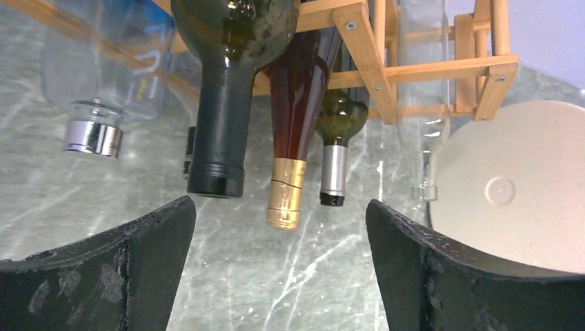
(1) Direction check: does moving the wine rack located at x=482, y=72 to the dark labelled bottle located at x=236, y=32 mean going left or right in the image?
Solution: left
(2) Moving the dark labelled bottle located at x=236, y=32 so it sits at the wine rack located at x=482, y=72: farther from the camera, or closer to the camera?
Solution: farther
